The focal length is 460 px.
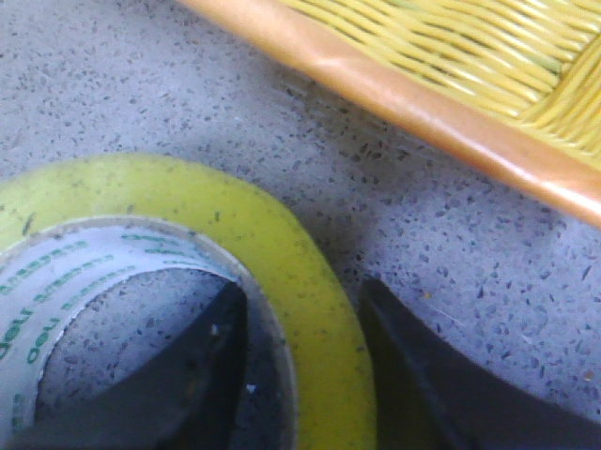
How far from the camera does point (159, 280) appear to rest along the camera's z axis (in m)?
0.14

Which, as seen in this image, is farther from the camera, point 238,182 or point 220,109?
point 220,109

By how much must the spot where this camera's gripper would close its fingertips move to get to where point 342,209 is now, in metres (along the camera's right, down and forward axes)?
(0.013, -0.032, 0.027)

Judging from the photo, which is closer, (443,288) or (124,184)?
(124,184)

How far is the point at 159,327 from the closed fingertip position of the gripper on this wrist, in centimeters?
4.5

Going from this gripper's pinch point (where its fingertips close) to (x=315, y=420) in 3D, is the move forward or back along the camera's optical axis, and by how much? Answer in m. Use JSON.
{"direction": "back", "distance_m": 0.030}

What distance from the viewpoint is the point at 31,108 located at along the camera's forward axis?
0.16 m

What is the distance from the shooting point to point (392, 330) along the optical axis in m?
0.09

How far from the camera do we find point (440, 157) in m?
0.15

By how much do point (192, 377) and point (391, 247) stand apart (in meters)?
0.08

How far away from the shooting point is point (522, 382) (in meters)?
0.13

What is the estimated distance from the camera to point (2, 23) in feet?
0.57

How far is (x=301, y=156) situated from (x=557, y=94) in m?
0.08

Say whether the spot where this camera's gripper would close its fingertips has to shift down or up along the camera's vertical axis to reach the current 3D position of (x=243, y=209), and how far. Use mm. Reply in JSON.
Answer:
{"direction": "up", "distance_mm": 32}

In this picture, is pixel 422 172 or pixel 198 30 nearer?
pixel 422 172

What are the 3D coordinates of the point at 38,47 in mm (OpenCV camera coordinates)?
(-95, -57, 168)

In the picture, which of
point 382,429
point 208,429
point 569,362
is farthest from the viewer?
point 569,362

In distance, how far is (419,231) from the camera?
14.0cm

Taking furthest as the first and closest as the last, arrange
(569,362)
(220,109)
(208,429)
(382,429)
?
(220,109)
(569,362)
(382,429)
(208,429)

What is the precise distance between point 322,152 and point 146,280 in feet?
0.22

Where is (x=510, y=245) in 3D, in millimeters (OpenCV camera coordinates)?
(62, 12, 138)

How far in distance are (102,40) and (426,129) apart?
0.439 feet

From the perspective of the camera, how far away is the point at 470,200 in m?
0.14

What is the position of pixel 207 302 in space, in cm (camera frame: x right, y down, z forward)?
(-2.8, 2.8, 13.6)

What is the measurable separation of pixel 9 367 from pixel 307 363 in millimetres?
81

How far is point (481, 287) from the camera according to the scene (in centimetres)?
13.5

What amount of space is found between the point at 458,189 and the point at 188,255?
0.08 meters
